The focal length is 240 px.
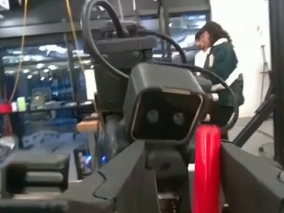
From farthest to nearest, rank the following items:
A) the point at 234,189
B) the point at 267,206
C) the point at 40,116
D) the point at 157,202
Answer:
the point at 40,116
the point at 157,202
the point at 234,189
the point at 267,206

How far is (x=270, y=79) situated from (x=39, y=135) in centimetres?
432.5

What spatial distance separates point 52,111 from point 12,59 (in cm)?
124.4

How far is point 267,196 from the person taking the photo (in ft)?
0.207

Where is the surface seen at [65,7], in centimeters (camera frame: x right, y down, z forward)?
(-136.7, -180.5, 446.7)

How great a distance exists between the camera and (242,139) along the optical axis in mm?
555

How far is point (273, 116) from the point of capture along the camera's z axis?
55.4 centimetres

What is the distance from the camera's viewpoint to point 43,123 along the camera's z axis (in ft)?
14.070

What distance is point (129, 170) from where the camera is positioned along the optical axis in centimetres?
7.6

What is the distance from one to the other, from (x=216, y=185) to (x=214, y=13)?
4533 millimetres

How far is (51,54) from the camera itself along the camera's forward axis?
4467mm

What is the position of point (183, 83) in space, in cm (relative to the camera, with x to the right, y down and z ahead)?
(2.6, -1.4, 14.9)

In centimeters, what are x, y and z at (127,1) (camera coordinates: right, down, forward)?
(-25.7, -190.2, 436.7)

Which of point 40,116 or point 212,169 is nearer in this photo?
point 212,169

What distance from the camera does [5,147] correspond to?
12.865ft

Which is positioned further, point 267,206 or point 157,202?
point 157,202

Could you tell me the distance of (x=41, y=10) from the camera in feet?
14.730

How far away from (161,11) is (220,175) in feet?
11.549

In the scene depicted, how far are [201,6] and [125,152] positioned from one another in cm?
478.6

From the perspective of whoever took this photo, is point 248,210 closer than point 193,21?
Yes

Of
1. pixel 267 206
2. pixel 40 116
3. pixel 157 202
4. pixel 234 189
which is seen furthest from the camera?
pixel 40 116

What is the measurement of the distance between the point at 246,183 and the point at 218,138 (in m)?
0.025

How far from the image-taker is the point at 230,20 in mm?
4040
